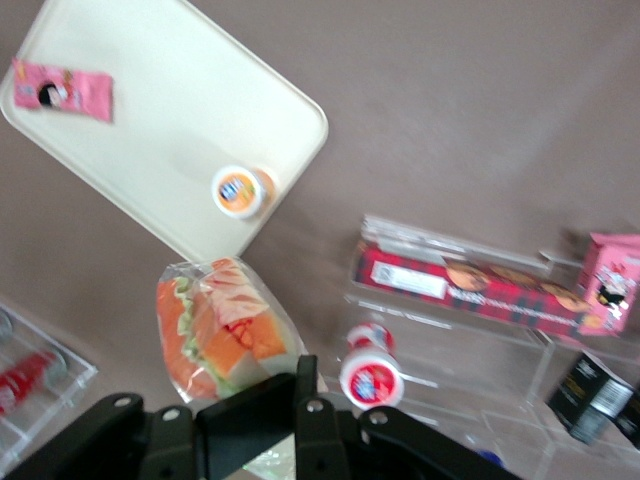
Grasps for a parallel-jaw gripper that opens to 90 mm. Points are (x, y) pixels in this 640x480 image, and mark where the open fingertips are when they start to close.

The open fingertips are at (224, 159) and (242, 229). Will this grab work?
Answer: Yes

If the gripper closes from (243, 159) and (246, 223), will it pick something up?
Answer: Yes

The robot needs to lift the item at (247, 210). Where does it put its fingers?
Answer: [[239, 158], [250, 224]]

